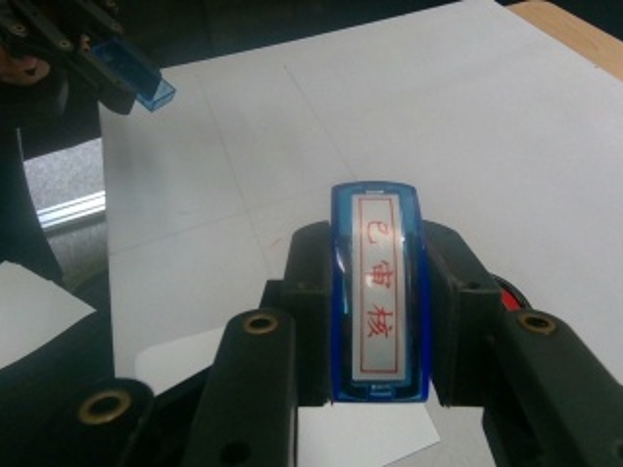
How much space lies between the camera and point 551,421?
0.165 feet

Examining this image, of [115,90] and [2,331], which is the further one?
[2,331]

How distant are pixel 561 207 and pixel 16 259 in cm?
51.7

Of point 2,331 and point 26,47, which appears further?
point 2,331

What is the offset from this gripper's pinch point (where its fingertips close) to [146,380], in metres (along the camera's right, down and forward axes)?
(-0.111, 0.080, 0.142)

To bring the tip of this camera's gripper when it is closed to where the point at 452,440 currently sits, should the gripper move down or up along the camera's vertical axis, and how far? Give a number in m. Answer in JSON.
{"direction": "down", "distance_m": 0.102}

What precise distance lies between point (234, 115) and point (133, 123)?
0.328 ft

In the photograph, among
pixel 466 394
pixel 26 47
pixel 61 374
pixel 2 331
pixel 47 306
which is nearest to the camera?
pixel 466 394

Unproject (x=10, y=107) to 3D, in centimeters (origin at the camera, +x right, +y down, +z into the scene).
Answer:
(-23.6, -9.9, 34.4)

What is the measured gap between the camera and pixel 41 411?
25.9 cm

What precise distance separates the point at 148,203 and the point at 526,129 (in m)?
0.33

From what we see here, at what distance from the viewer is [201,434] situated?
4.9cm

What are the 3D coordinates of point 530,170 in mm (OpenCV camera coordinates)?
(180, -52, 336)

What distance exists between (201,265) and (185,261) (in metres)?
0.01

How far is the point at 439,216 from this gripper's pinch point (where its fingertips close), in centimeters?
21.9

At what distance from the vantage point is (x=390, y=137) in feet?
1.24

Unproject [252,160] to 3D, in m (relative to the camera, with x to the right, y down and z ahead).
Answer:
(-0.051, -0.064, 0.373)

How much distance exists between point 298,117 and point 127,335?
0.797 feet

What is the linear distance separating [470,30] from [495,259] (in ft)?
1.08

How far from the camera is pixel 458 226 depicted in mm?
307

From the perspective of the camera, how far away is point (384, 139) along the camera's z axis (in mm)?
377

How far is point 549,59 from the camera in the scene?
1.425ft

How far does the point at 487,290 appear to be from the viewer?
0.07 meters

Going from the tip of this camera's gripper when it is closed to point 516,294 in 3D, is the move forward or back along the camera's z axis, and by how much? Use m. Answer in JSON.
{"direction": "forward", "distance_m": 0.139}

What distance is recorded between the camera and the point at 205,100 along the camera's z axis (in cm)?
43.8

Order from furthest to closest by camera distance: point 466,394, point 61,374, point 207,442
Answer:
point 61,374, point 466,394, point 207,442

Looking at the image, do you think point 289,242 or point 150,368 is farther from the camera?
point 289,242
